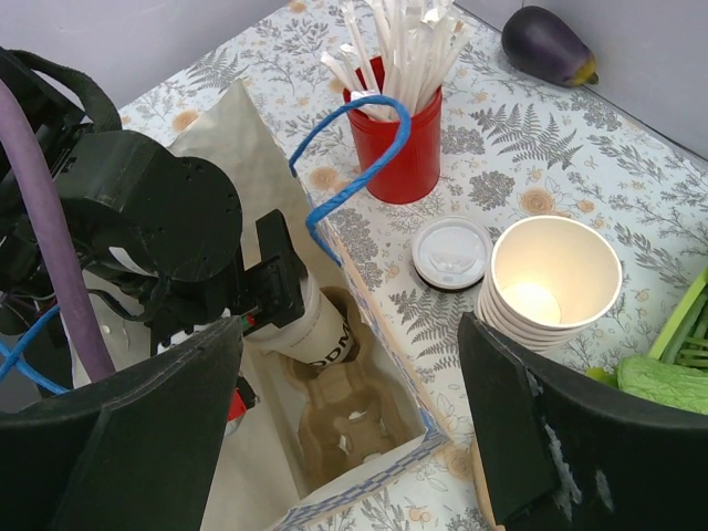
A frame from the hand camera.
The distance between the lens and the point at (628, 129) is 0.57 m.
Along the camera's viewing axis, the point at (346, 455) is 0.44 m out.
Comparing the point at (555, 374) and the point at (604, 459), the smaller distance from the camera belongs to the point at (604, 459).
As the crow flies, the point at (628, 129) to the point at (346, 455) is 0.54 m.
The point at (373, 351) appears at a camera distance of 0.48 m.
